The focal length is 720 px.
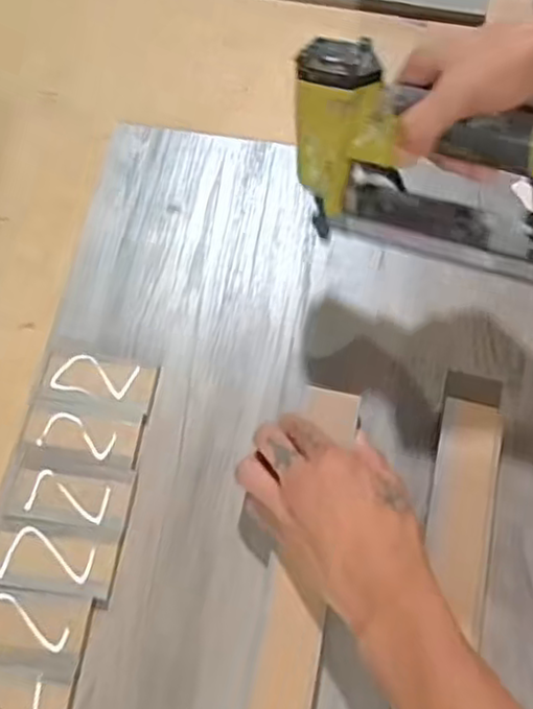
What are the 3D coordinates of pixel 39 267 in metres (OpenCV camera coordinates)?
(-0.181, -0.070, 0.575)

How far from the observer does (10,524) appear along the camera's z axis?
0.489 metres

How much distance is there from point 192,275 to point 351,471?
21.7 cm

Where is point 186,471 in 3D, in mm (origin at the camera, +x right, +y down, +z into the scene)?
(-54, 78, 509)

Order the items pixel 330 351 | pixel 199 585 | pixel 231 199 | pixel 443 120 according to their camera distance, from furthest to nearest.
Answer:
pixel 231 199
pixel 330 351
pixel 199 585
pixel 443 120

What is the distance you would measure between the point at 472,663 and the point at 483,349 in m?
0.239

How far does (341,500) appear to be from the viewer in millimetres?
422

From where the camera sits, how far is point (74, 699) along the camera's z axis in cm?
45.5

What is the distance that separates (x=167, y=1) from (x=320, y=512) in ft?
1.730

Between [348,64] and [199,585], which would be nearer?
[348,64]

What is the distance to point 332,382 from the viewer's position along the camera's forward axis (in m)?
0.523

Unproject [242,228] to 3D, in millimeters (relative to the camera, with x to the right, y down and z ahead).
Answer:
(-19, -105, 590)

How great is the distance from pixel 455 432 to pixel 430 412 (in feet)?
0.078

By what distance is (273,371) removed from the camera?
53.7 cm

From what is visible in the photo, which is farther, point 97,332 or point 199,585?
point 97,332

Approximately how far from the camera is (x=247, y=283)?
0.566m

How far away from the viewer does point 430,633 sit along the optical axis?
378 millimetres

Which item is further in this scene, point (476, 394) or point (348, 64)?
point (476, 394)

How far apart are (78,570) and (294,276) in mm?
259

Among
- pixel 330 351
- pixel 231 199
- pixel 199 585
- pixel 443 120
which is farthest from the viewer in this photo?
pixel 231 199

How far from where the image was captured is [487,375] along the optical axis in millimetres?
537

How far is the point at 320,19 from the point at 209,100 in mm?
148

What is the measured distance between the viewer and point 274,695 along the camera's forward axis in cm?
48.6
